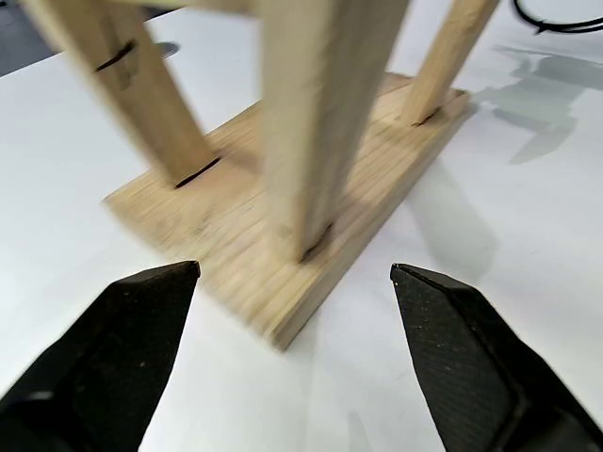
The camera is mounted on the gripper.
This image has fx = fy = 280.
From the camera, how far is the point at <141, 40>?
roughly 13.9 centimetres
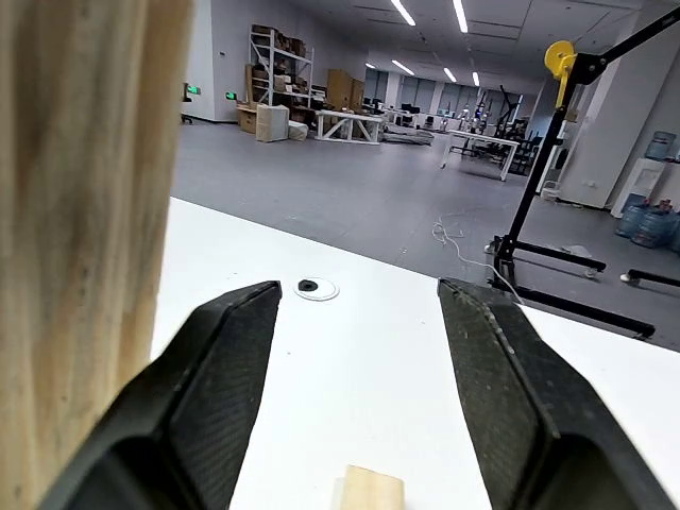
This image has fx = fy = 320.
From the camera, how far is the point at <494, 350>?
roughly 6.5 centimetres
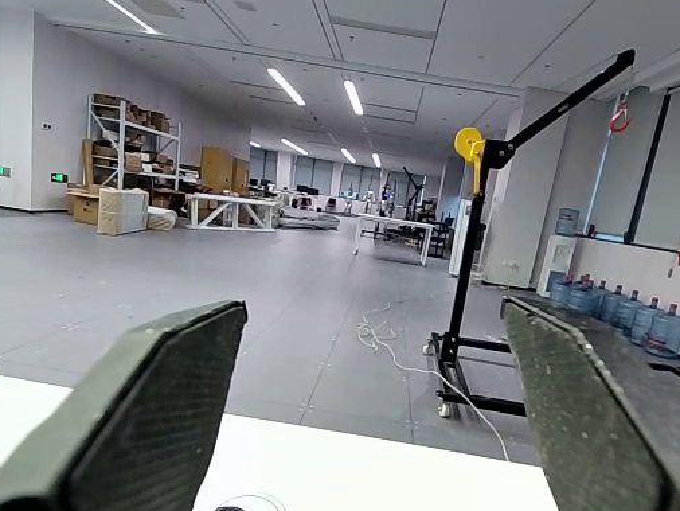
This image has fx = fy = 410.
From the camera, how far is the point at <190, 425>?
roughly 7.4 centimetres
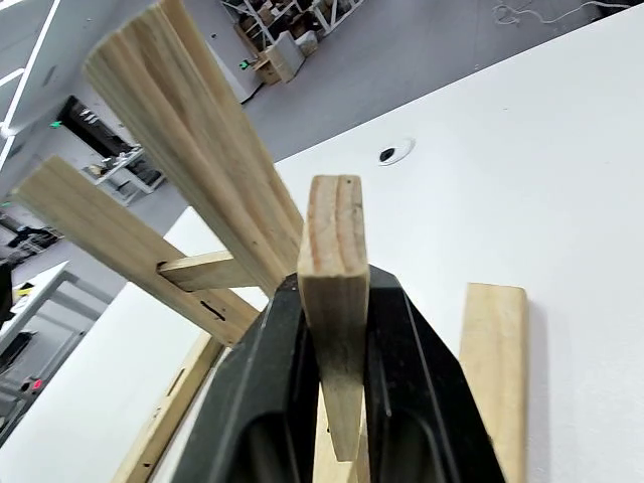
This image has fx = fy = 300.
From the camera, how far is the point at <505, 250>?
roughly 24.2 centimetres
